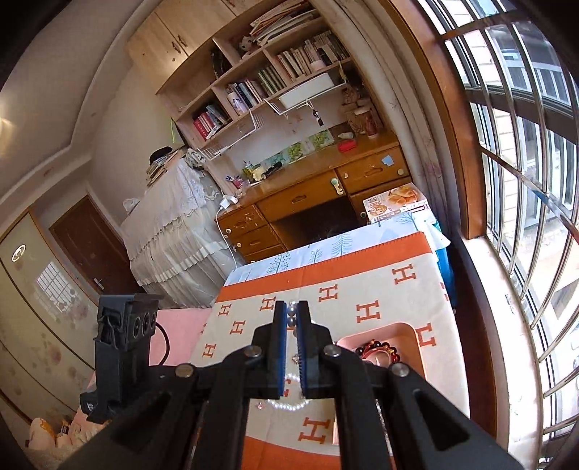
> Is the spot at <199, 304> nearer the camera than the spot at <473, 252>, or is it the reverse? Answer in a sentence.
Weighing the spot at <199, 304> against the spot at <473, 252> for camera distance, the nearer is the spot at <473, 252>.
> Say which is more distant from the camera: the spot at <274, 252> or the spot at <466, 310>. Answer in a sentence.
Comparing the spot at <274, 252> with the spot at <466, 310>, the object at greater depth is the spot at <274, 252>.
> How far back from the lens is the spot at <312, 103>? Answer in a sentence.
From where the picture was taken, the spot at <312, 103> is about 48.8 inches away.
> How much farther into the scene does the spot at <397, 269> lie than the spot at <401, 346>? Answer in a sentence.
The front-to-back separation from the spot at <401, 346> back to the spot at <397, 269> is 5.0 inches.
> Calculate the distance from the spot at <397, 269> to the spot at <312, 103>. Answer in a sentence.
Measured in 3D, the distance from the spot at <397, 269> to the spot at <312, 103> is 51.2 inches.
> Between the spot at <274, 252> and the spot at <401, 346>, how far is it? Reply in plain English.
Straight-line distance, the spot at <401, 346> to the spot at <274, 252>: 46.2 inches.
